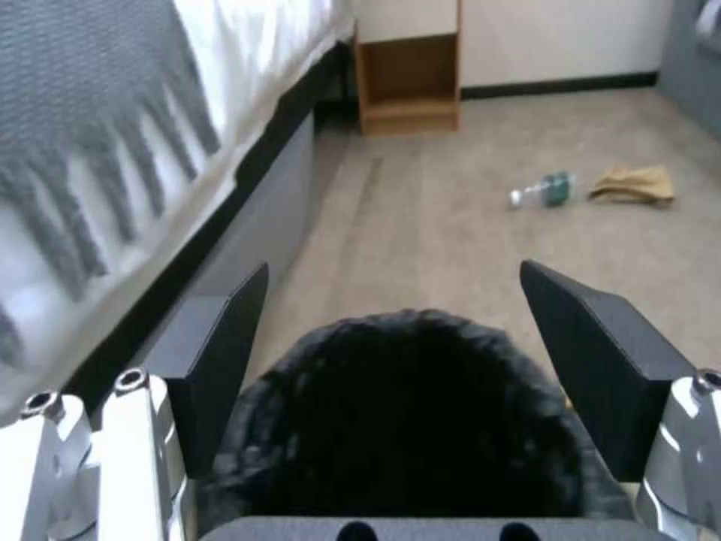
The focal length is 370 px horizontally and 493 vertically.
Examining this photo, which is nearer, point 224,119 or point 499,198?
point 224,119

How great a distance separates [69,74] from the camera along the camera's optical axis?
33.4cm

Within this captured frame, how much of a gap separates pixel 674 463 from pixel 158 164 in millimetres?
475

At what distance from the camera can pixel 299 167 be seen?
3.302ft

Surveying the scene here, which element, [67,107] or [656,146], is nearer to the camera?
[67,107]

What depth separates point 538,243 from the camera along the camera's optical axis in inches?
35.66

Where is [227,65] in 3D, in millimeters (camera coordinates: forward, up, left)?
(577, 247, 212)

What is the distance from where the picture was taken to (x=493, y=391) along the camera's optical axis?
0.316 meters

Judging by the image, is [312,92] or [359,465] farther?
[312,92]

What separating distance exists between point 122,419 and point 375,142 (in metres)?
1.474

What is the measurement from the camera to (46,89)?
0.313 m

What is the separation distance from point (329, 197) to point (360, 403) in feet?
2.949

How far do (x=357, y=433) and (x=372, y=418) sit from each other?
0.060ft

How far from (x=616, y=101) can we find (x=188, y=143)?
5.545 ft

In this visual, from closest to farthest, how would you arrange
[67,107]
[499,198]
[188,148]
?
[67,107] → [188,148] → [499,198]

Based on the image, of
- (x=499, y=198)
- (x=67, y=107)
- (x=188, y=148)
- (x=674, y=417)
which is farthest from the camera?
(x=499, y=198)

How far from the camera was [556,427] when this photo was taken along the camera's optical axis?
264 millimetres

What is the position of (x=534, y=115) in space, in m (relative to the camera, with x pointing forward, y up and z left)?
(1.491, 0.487, -0.701)

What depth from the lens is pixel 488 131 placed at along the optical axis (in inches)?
56.54

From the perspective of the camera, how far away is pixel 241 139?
2.195 feet

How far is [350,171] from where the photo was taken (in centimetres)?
132.3

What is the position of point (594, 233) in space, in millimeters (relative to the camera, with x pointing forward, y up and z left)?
(903, 77, -574)

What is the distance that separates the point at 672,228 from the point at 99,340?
3.770 ft
